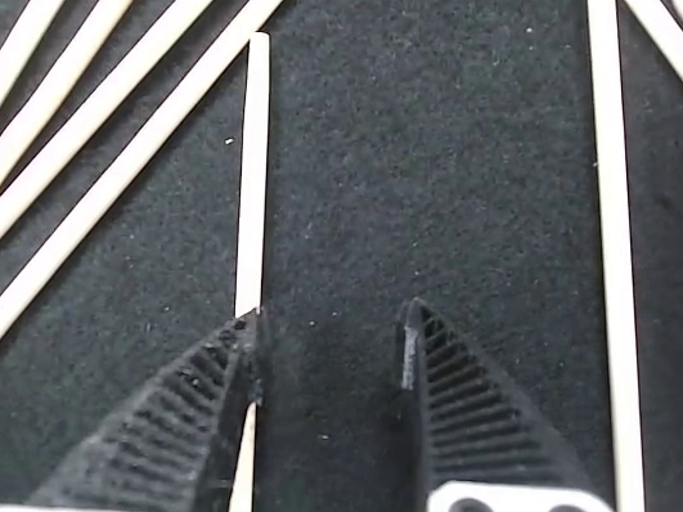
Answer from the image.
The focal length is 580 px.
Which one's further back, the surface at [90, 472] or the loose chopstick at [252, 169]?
The loose chopstick at [252, 169]
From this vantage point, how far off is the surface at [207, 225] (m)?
0.139 m
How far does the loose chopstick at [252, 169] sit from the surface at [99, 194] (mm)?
37 mm
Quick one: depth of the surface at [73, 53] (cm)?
13.9 cm
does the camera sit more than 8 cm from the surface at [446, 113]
Yes
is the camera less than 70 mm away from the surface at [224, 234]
No
